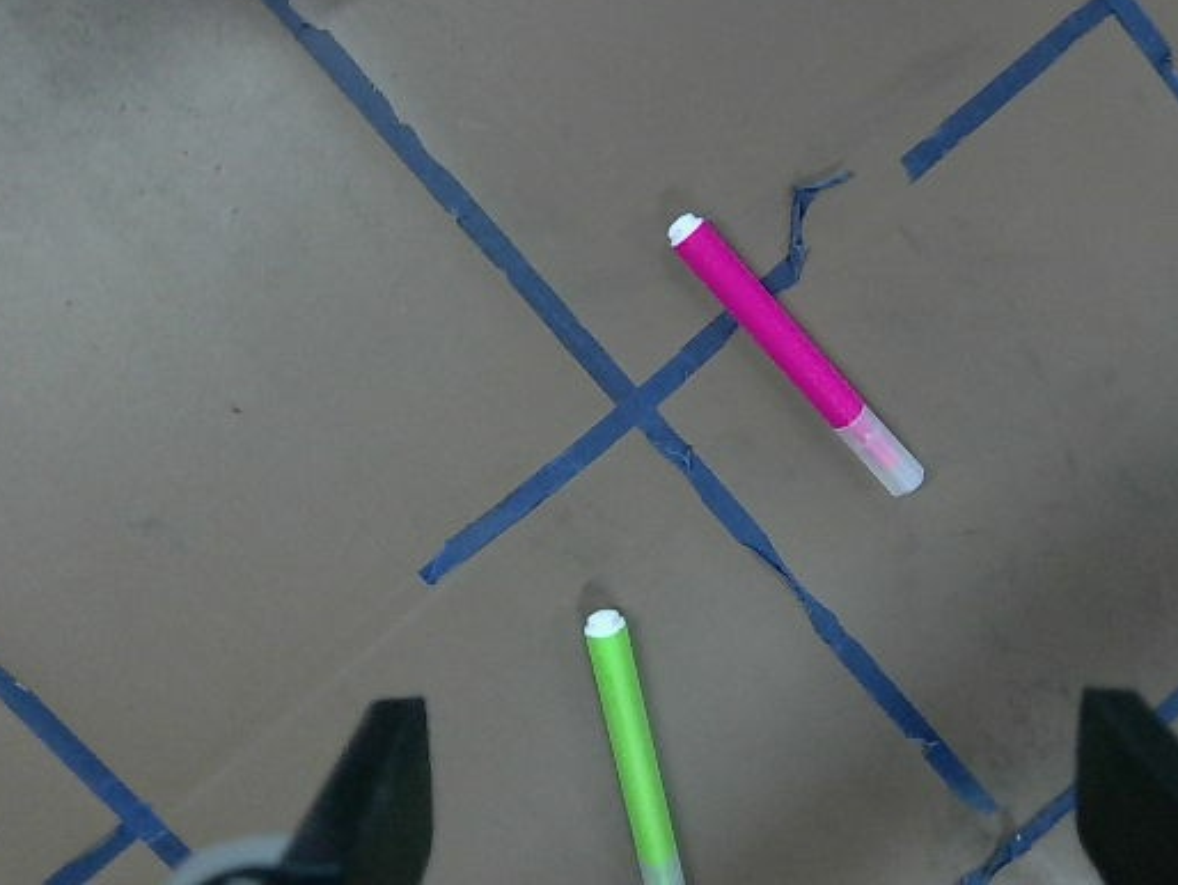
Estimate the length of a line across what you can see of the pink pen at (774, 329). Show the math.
Actual size ≈ 13.7 cm
Edges: (676, 219), (916, 488)
Size in the image = √((916 − 676)² + (488 − 219)²) = 361 px
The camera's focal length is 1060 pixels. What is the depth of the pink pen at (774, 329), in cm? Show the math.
Distance from the camera = focal length × actual size / size in the image = 1060 × 13.7 / 361 = 40.2 cm
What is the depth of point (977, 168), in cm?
40.3
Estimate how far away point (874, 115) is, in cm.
39.7
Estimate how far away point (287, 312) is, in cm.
38.1
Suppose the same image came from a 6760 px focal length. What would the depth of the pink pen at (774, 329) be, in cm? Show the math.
Distance from the camera = focal length × actual size / size in the image = 6760 × 13.7 / 361 = 256.5 cm
